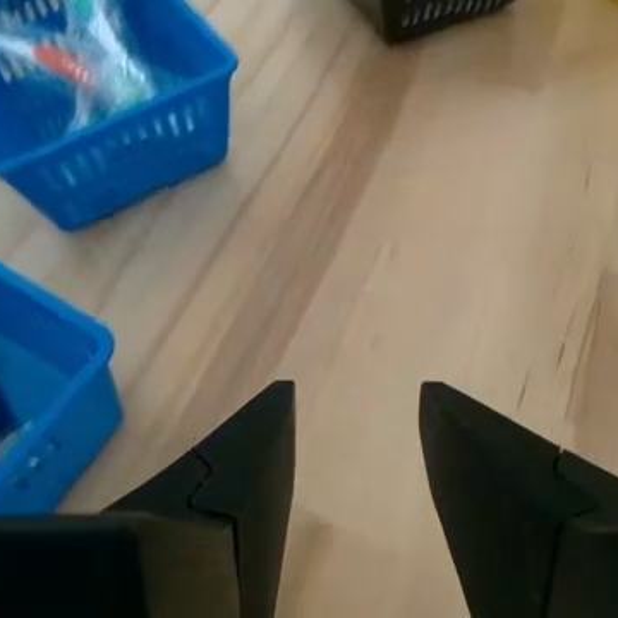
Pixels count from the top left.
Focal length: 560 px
Question: Which side of the blue bin at (x=86, y=172) would you tap to send it away from the middle of the picture, right or left?
Answer: right

Question: Of the two sideways gaps around the blue bin at (x=86, y=172), is the gap to the left border the smaller one?
Answer: yes

